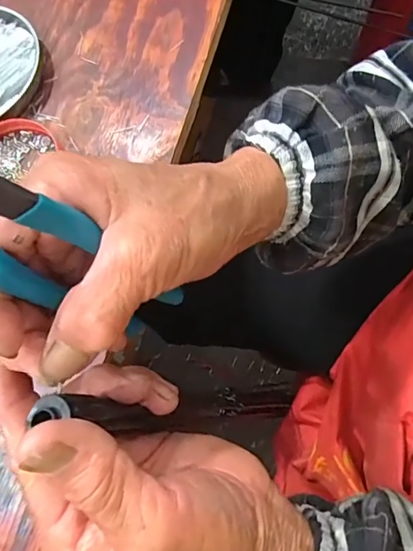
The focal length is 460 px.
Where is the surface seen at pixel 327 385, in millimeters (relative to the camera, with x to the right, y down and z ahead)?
(143, 123, 542)

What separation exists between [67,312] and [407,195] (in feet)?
0.75

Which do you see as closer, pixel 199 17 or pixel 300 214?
pixel 300 214

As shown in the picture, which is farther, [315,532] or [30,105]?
[30,105]

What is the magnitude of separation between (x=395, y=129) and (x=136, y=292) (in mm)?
170

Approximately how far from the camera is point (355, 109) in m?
0.21

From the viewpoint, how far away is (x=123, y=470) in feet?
0.58

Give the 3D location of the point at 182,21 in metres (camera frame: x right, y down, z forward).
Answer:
(-0.021, -0.226, 0.382)

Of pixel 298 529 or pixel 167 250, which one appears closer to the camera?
pixel 167 250

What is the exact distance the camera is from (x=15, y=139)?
1.238 ft

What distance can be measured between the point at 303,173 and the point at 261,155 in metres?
0.02

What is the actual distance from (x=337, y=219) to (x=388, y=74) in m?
0.11

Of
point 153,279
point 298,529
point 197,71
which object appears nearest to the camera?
point 153,279

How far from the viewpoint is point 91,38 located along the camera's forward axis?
395 millimetres

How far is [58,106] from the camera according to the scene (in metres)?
0.38

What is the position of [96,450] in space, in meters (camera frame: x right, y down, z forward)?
(-0.036, 0.058, 0.174)

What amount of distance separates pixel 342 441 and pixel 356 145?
29.4cm

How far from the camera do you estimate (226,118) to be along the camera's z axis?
48.81 inches

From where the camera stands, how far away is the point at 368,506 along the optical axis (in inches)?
9.76

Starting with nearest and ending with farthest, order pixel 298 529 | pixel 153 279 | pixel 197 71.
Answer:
1. pixel 153 279
2. pixel 298 529
3. pixel 197 71

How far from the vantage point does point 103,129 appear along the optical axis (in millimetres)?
371

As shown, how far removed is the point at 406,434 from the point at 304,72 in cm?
121.5

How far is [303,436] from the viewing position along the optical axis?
21.97 inches
